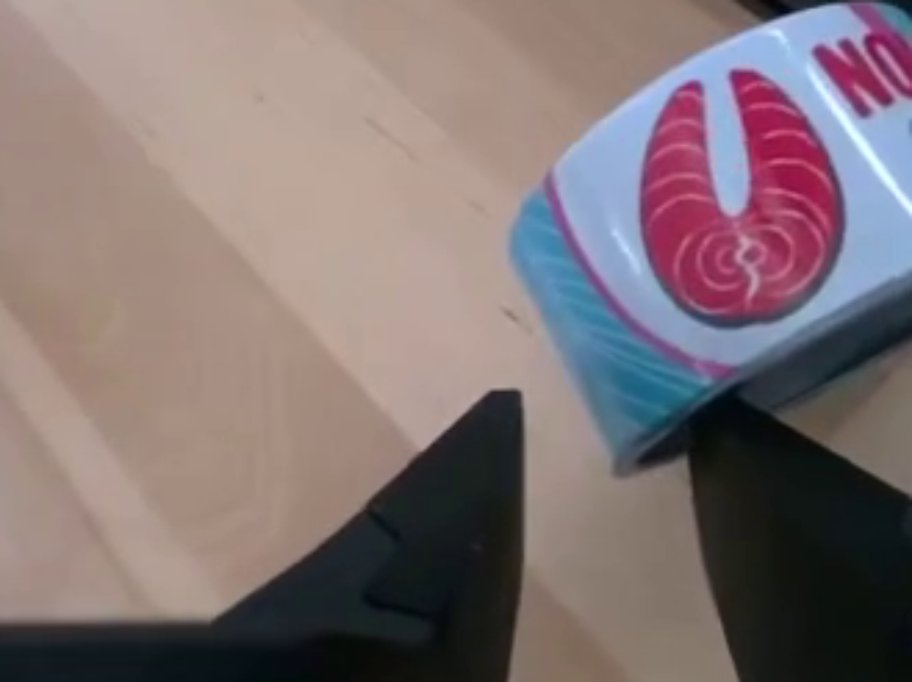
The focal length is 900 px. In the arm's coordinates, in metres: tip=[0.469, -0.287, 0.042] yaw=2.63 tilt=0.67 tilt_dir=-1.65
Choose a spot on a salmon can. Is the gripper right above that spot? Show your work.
Salmon can: at (791, 225)
Where the gripper would land: (624, 438)
Offset right in the picture ≈ 0.022 m
Offset up in the picture ≈ 0.018 m
Picture right, in the arm's axes = (cos(yaw), sin(yaw)) = (cos(2.63), sin(2.63)) = (-0.872, 0.490)
Picture up, in the arm's axes = (-sin(yaw), cos(yaw)) = (-0.490, -0.872)
Move = offset right * picture right + offset up * picture up = 0.022 * (-0.872, 0.490) + 0.018 * (-0.490, -0.872) = (-0.028, -0.005) m
New position = tip + move = (0.469, -0.287) + (-0.028, -0.005) = (0.441, -0.292) m
Distance to move = sqrt((-0.028)^2 + (-0.005)^2) = 0.028 m
Lined up (within 0.02 m)? 0.028 >= 0.02, so no
